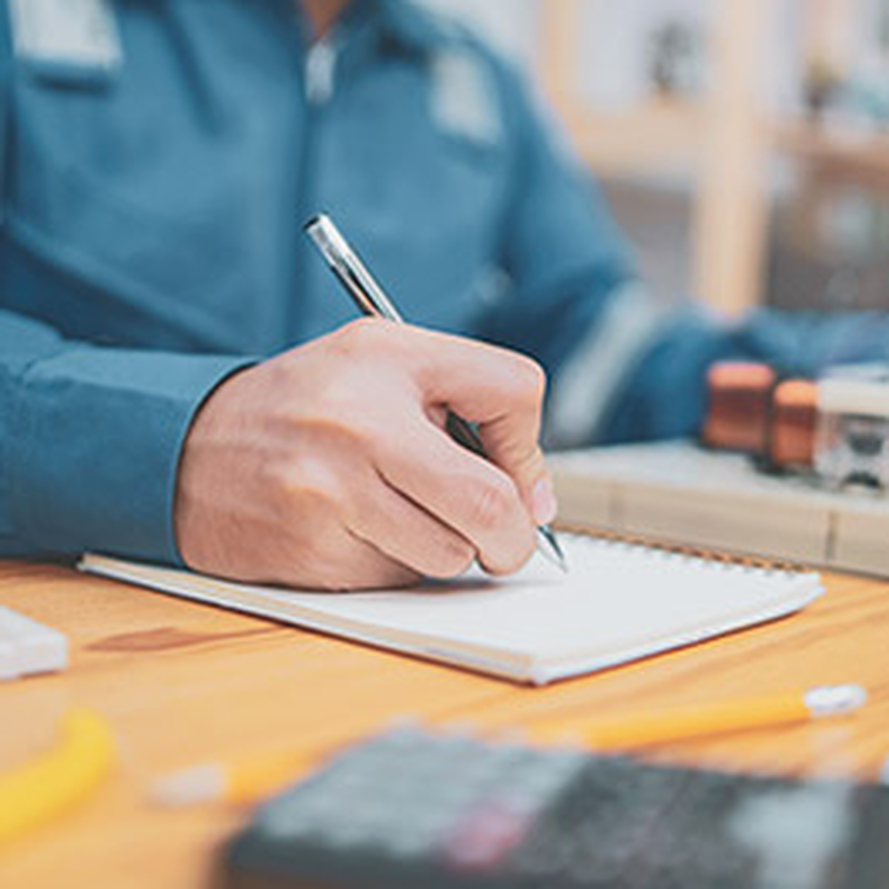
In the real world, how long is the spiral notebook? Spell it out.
Twenty centimetres

